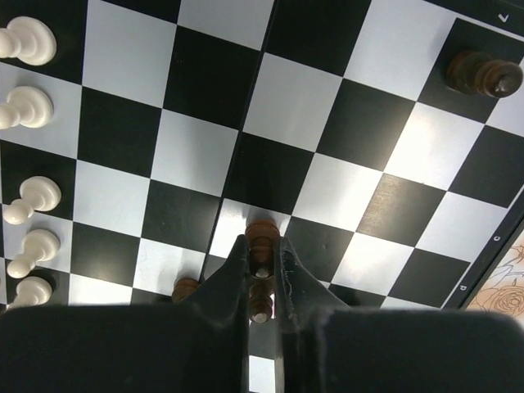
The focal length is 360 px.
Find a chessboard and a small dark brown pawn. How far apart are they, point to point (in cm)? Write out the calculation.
Chessboard: at (250, 110), depth ≈ 14.1 cm
Small dark brown pawn: at (484, 75), depth ≈ 11.5 cm
Difference across the image ≈ 7.8 cm
Depth difference = 14.1 - 11.5 = 2.6 cm
Distance = sqrt(difference across the image^2 + depth difference^2) = sqrt(7.8^2 + 2.6^2) = 8.2 cm
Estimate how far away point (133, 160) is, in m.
0.150
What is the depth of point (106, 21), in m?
0.126
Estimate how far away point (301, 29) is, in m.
0.128
